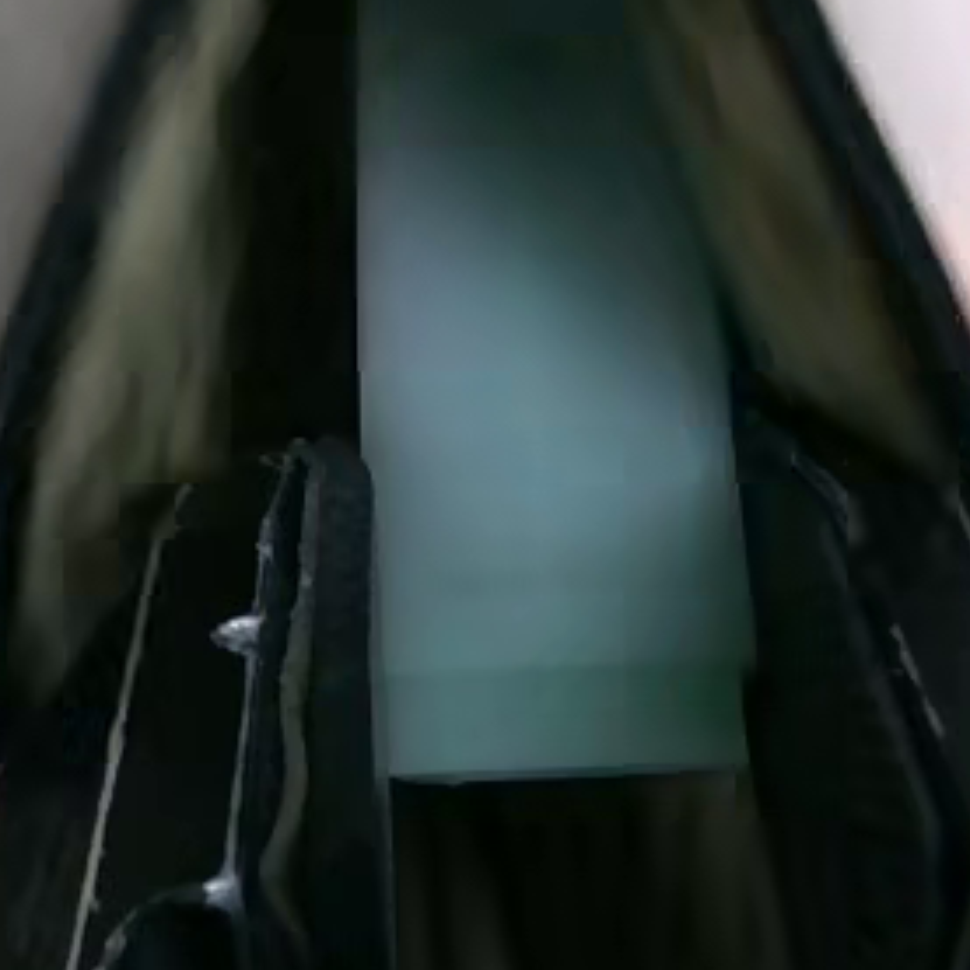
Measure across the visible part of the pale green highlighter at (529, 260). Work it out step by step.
True size ≈ 2.3 cm
Edges: (359, 273), (705, 248)
Size in pixels = √((705 - 359)² + (273 - 248)²) = 347 px
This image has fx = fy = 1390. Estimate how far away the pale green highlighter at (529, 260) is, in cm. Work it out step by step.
Depth = focal length · true size / size in pixels = 1390 · 2.3 / 347 = 9.2 cm
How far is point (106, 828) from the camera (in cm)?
6.1
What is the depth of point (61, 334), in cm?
8.6
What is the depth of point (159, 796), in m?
0.062
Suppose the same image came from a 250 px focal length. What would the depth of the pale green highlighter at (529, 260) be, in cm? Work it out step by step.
Depth = focal length · true size / size in pixels = 250 · 2.3 / 347 = 1.7 cm
